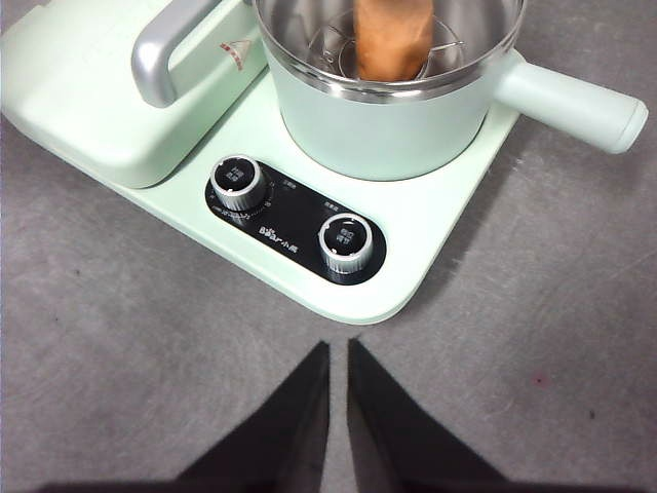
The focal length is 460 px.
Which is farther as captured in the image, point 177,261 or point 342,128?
point 177,261

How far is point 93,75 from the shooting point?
0.324 m

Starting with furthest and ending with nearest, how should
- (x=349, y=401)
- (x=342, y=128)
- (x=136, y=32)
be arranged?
(x=136, y=32), (x=342, y=128), (x=349, y=401)

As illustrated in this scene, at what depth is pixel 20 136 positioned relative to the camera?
0.421 meters

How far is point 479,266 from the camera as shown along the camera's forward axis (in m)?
0.349

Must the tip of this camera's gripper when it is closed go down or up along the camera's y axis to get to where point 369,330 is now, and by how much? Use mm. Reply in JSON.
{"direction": "down", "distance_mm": 32}

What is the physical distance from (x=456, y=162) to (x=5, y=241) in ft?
1.183

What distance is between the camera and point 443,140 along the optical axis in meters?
0.290

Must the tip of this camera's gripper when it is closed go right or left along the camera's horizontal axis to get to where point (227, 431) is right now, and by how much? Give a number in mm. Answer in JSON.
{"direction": "left", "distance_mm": 74}

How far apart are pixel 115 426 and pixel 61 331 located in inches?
3.37

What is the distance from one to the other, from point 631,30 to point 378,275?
1.210 ft

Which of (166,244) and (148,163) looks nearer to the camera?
(148,163)

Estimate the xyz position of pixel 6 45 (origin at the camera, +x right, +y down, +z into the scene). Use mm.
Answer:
(-244, -148, 340)

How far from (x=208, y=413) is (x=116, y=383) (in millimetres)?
71

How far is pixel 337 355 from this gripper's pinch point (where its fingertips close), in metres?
0.209

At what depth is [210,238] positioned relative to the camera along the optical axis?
307mm

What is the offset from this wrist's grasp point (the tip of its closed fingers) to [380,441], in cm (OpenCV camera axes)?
(0.6, 0.2, -4.7)

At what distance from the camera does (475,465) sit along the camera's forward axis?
7.0cm

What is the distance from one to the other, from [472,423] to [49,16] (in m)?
0.426

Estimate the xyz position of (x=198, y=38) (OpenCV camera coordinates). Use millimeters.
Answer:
(-95, -142, 320)

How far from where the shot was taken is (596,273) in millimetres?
342

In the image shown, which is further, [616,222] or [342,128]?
[616,222]

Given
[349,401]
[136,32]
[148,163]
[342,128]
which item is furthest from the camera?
[136,32]

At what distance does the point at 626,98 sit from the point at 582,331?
157mm

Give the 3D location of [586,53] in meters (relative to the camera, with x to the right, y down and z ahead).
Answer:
(0.231, -0.177, 0.429)

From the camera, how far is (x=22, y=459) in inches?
12.11

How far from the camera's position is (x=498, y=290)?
341mm
